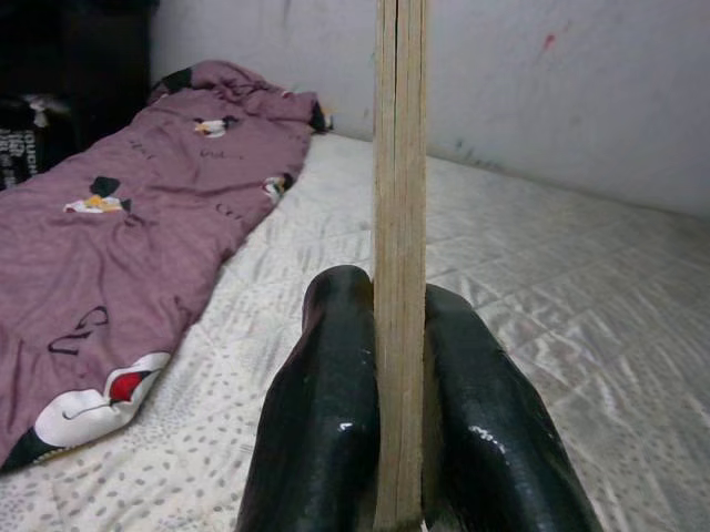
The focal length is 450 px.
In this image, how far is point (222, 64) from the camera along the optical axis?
1.28 meters

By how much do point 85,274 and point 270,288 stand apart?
24.0cm

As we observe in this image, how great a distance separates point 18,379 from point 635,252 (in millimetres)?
1187

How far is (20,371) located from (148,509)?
0.18 m

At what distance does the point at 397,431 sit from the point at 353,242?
2.501 ft

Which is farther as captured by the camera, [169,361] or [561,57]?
[561,57]

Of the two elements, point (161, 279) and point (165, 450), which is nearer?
point (165, 450)

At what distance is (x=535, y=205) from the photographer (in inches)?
47.38

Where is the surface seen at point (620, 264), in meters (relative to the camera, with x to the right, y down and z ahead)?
(0.581, 0.001, 0.994)

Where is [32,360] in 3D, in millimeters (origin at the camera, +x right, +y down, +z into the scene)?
(-314, 94, 431)

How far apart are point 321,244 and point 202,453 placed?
1.441ft

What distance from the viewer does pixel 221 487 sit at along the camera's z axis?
408mm

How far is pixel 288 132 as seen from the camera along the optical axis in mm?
1165

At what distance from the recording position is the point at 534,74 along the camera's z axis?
124.8 cm

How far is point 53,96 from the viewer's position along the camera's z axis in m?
1.06

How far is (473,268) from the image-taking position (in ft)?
2.75

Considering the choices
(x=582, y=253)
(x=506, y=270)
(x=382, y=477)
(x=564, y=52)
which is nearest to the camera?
(x=382, y=477)

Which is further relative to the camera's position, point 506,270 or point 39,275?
point 506,270

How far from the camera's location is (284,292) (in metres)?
0.67

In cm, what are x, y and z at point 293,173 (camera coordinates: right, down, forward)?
(-14.5, -20.1, 100.3)

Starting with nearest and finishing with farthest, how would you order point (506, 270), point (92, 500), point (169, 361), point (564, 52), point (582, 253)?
point (92, 500) → point (169, 361) → point (506, 270) → point (582, 253) → point (564, 52)

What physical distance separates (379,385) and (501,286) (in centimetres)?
77.6

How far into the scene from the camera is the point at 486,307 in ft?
2.41
